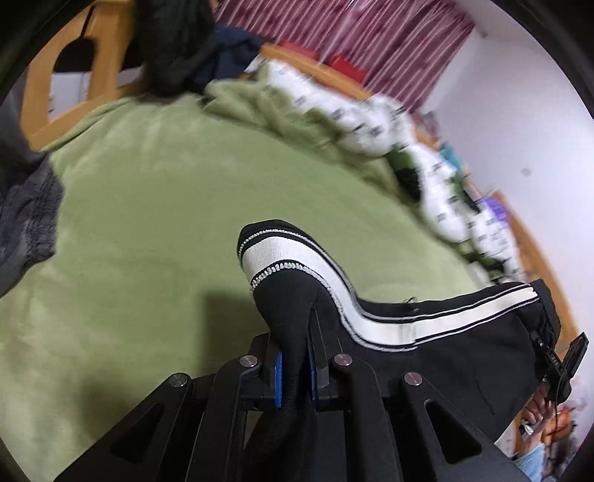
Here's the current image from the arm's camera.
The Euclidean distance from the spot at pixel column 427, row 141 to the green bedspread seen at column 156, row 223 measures 112 cm.
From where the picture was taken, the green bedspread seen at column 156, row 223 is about 25 cm away.
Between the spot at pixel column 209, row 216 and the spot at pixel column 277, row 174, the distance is 21 cm.
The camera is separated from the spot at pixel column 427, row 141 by 84 cm.
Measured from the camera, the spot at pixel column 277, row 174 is 45 cm away.
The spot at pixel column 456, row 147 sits 154 cm from the camera.
